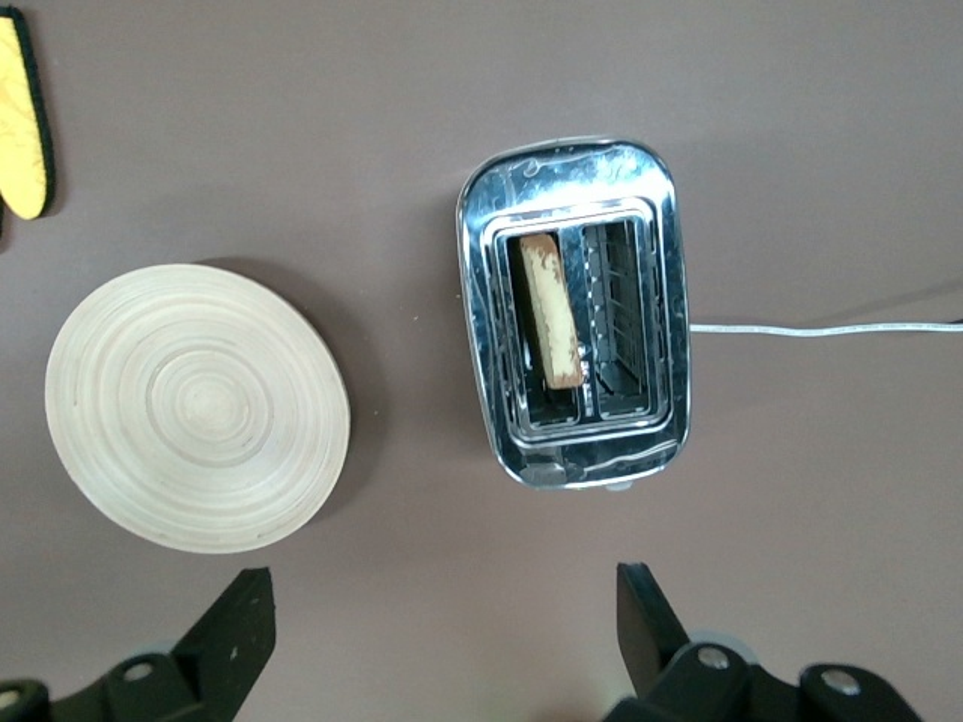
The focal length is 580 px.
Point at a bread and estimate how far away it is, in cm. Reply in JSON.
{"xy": [551, 307], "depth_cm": 36.6}
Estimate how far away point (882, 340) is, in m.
0.60
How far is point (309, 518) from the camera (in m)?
0.60
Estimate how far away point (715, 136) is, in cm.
55.2
